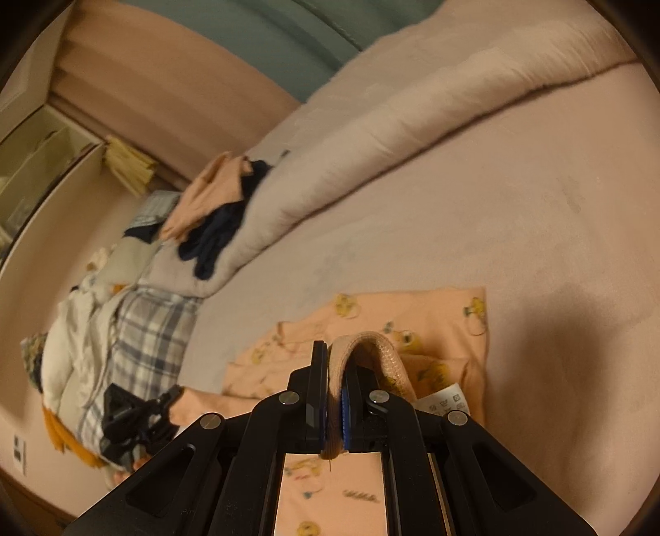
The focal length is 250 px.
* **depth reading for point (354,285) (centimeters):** 25.4
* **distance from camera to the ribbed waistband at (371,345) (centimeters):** 11.8
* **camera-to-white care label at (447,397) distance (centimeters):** 11.1
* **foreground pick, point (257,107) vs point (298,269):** point (298,269)
